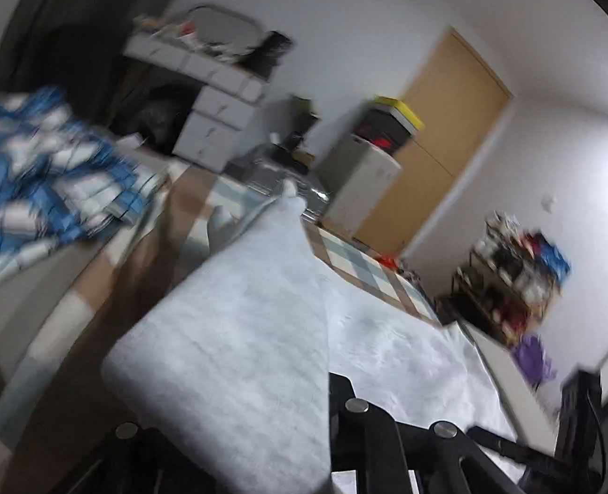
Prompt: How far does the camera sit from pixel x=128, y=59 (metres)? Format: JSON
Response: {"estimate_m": 1.29}

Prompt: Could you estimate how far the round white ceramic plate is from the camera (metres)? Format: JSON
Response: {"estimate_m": null}

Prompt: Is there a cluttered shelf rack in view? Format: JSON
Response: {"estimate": true}

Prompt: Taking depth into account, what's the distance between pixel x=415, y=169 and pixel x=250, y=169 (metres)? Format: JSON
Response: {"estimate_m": 1.51}

